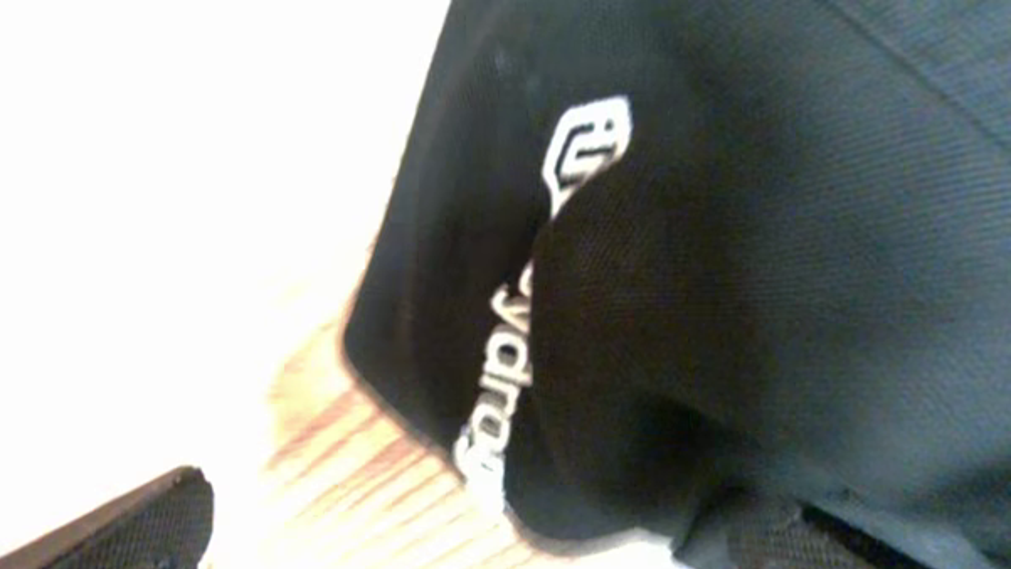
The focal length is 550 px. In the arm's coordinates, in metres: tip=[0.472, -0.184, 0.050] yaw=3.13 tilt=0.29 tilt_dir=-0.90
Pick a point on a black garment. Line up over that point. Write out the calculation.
Black garment: pixel (769, 335)
Going straight down, the gripper lands at: (509, 385)
Gap right in the image ≈ 0.048 m
Gap up in the image ≈ 0.030 m
Image right, in the arm's axes = (cos(yaw), sin(yaw)) = (cos(3.13), sin(3.13)) = (-1.000, 0.012)
Image up, in the arm's axes = (-sin(yaw), cos(yaw)) = (-0.012, -1.000)
Move = gap right · image right + gap up · image up = 0.048 · (-1.000, 0.012) + 0.030 · (-0.012, -1.000) = (-0.048, -0.029) m
Goal = tip + move = (0.472, -0.184) + (-0.048, -0.029) = (0.424, -0.213) m
Length of the move = √((-0.048)² + (-0.029)²) = 0.056 m
Lined up before the move (within 0.02 m)? 0.056 ≥ 0.02, so no
